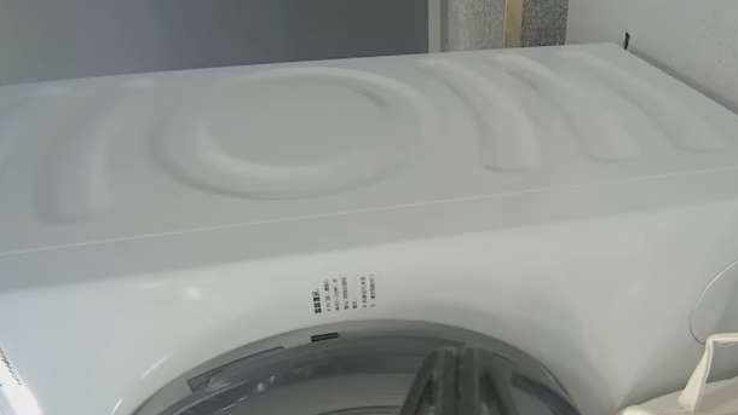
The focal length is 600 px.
From where this photo was taken, how far away is point 380,238, in centimeters?
45.7 centimeters

From where this photo was taken, how far away is point 542,68, in centimeters?
78.5 centimeters

From where this photo was taken, how far away is point 138,242, in centimeters?
46.6 centimeters

From where this photo was taken, how far away is point 669,148, in centimeters?
56.2 centimeters

From where this photo was taken, how far away is point 488,238, in centimeters?
46.1 centimeters

From where this photo was taken, how far away is point 229,264, in centimeters?
45.0 centimeters

depth of point 512,169
(Unit: centimeters)
52.0 centimeters

